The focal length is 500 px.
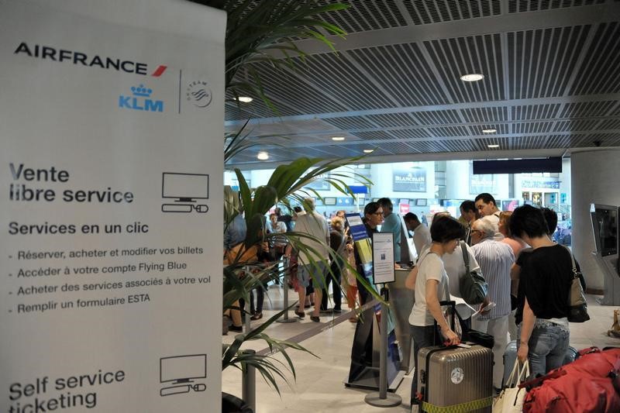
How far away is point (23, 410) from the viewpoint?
3.91 ft

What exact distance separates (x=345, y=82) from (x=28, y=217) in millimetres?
3995

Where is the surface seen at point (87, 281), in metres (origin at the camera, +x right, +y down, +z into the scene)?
(-0.56, 0.19, 1.27)

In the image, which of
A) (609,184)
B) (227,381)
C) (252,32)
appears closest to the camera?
(252,32)

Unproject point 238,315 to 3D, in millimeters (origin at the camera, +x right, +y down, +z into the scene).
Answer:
(-854, 1301, 5996)

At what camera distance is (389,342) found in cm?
427

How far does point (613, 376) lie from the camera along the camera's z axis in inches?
85.6

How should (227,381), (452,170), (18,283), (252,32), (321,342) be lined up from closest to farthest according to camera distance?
(18,283)
(252,32)
(227,381)
(321,342)
(452,170)

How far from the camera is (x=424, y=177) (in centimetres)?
1149

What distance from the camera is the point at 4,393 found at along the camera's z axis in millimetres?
1158

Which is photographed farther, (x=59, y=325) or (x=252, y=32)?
(x=252, y=32)

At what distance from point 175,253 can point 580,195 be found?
31.3 ft

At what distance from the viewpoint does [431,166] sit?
11.4m

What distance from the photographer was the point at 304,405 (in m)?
3.80

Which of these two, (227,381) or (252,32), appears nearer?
(252,32)

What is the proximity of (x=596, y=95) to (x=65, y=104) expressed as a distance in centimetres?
555

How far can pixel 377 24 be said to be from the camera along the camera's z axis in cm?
338

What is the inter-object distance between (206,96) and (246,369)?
1.06 meters

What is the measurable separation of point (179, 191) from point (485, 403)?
2511 mm

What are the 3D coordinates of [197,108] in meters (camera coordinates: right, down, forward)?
(-0.32, -0.28, 1.45)

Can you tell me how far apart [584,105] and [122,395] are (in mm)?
6112

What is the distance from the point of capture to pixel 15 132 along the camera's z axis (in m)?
1.17
